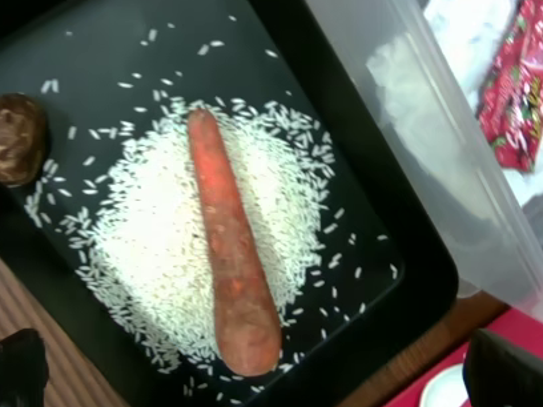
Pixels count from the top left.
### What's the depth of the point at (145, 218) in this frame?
0.237 meters.

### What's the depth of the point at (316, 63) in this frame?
0.232 meters.

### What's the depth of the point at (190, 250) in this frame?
0.242 meters.

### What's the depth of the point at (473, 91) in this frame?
0.263 meters.

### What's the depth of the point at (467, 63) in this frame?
0.255 meters.

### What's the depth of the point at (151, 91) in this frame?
0.233 meters.

